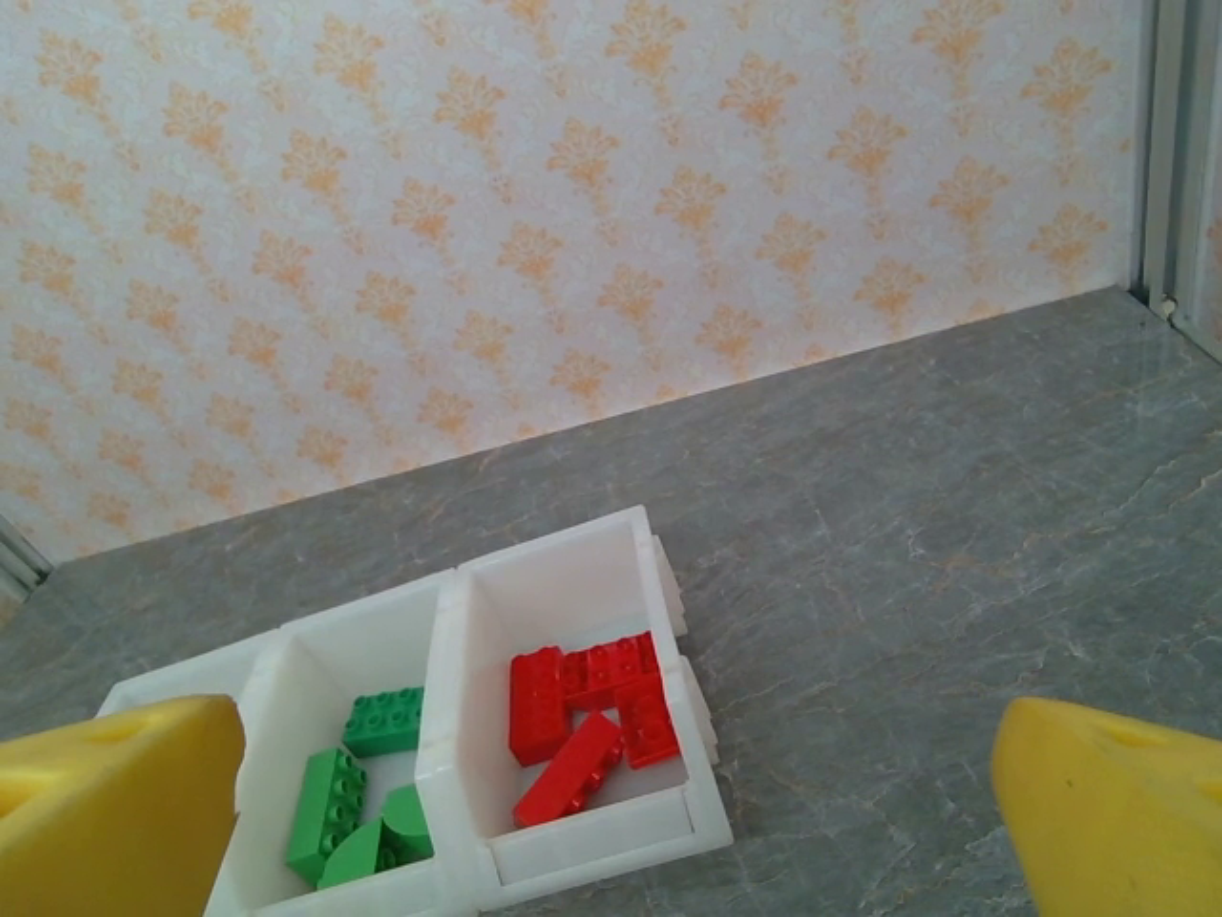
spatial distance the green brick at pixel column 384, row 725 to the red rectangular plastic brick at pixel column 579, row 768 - 6in
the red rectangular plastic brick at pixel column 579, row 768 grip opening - 1in
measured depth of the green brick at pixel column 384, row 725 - 18in
